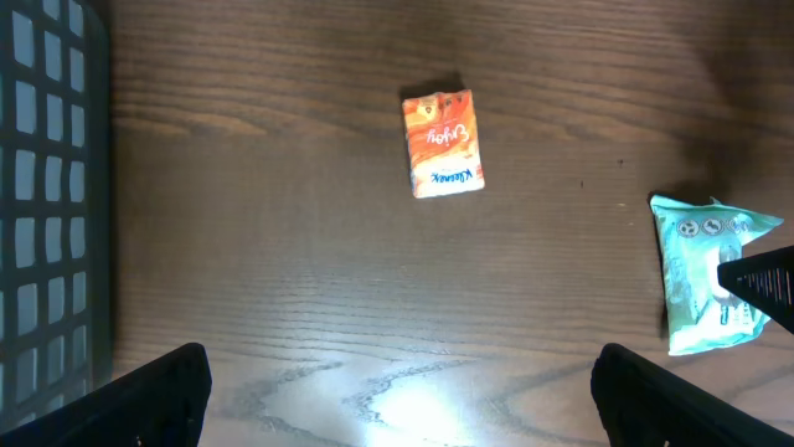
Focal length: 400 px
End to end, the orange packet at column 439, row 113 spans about 7.5 cm.
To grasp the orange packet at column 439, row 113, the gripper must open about 5.0 cm.
